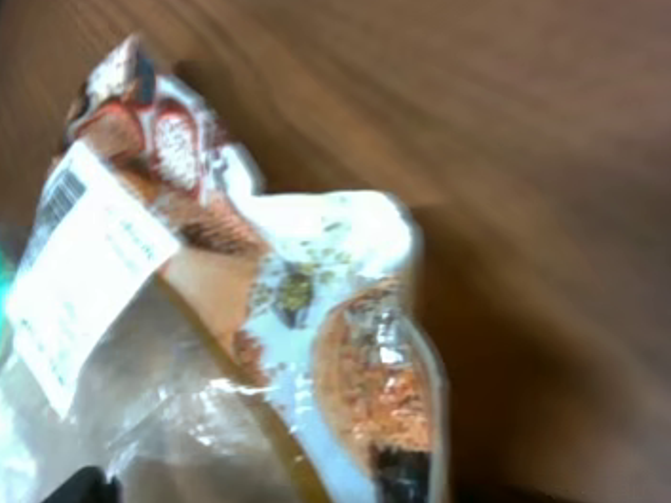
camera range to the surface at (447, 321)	0.104 meters
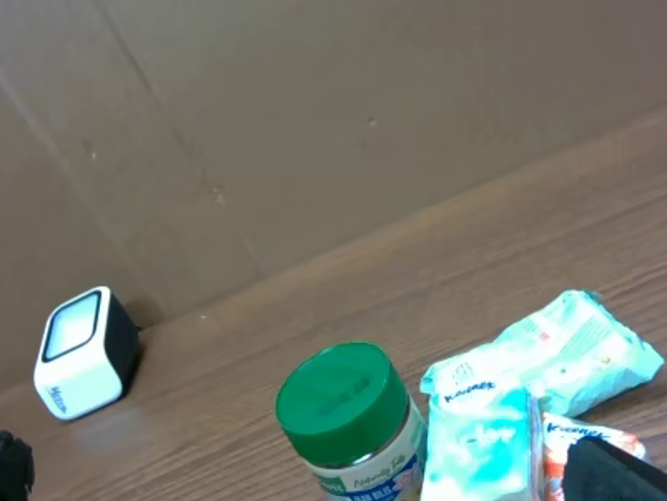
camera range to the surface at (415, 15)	0.539 meters
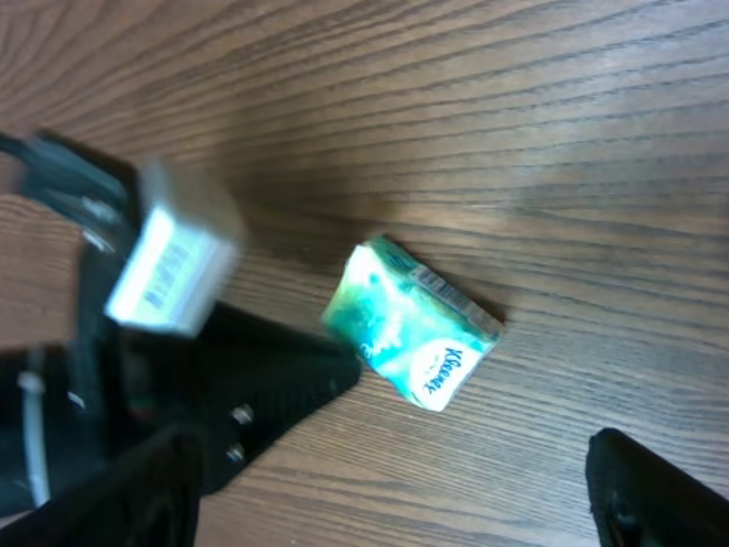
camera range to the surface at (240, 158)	0.281 meters
